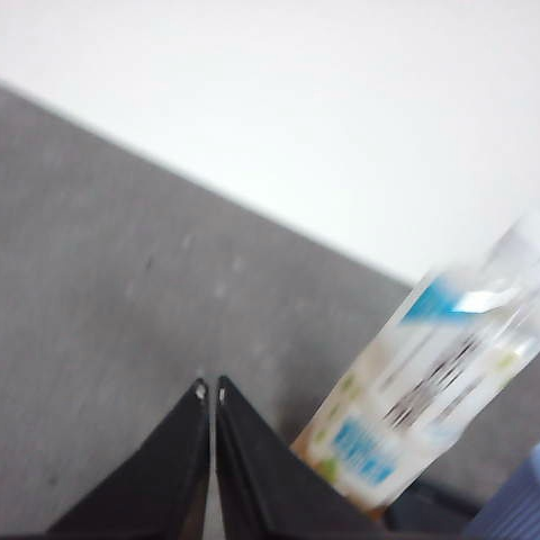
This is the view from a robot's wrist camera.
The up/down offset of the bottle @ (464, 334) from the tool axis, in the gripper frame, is 4.0 cm down.
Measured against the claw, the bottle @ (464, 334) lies right.
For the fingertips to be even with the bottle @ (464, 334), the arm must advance 10.7 cm.
